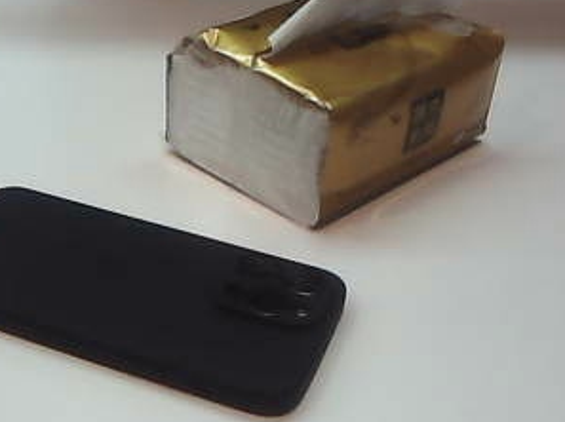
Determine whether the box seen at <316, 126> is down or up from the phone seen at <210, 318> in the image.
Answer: up
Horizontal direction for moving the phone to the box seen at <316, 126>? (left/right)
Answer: right
